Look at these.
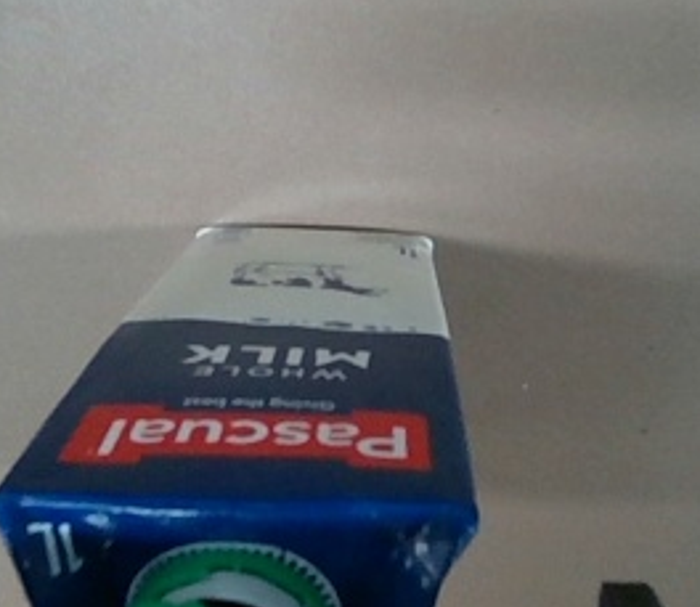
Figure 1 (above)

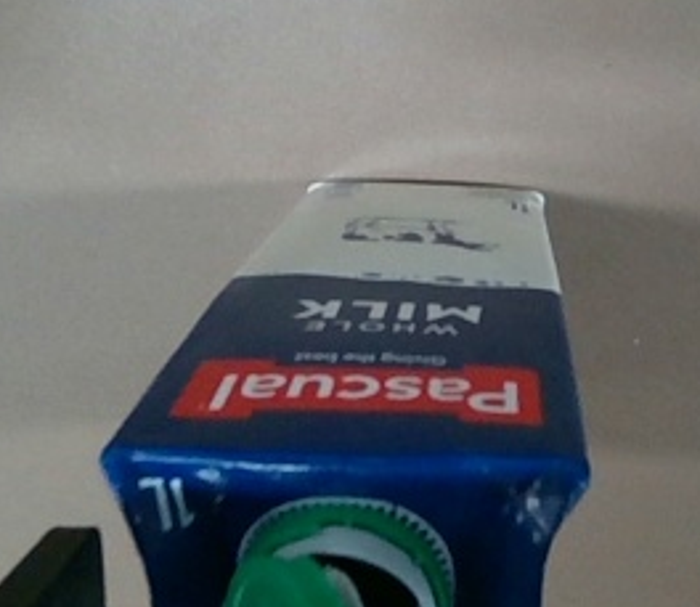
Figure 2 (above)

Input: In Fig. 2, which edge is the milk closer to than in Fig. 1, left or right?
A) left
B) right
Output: B) right
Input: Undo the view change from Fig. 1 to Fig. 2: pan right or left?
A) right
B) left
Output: A) right
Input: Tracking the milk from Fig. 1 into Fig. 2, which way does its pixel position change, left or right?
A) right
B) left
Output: A) right
